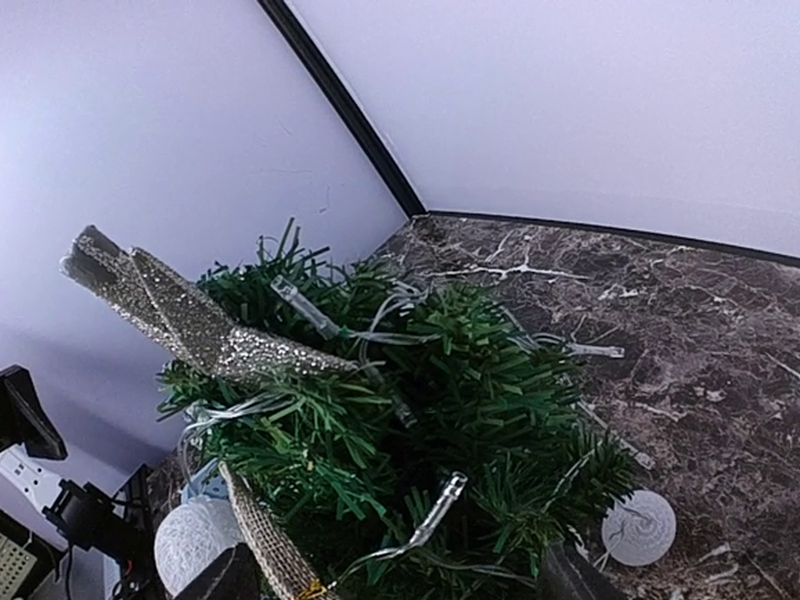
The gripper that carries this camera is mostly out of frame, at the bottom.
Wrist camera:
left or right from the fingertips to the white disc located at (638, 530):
Right
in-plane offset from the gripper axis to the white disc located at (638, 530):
149 millimetres to the right, 131 millimetres down
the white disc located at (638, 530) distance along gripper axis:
113 millimetres
